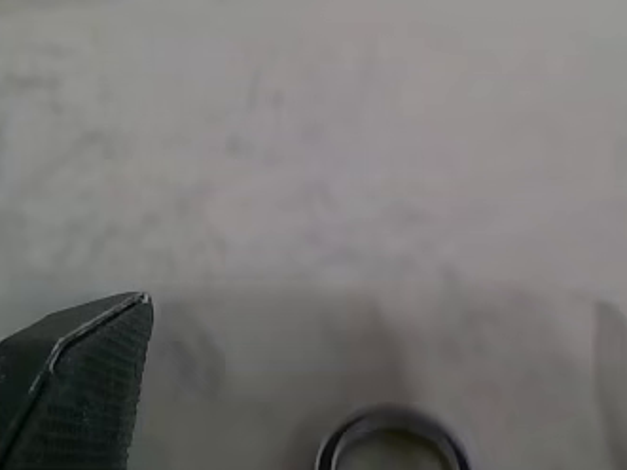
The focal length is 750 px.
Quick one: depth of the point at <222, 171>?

Approximately 0.129 m.

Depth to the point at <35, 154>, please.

Approximately 0.129 m.

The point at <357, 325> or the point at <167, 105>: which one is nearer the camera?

The point at <357, 325>.

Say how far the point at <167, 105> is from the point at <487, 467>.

Approximately 0.085 m.

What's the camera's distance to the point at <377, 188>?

Approximately 0.129 m.

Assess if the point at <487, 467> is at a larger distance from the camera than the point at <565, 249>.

Nope.

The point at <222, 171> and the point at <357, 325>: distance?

Approximately 0.038 m.

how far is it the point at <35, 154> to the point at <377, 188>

Approximately 0.059 m.

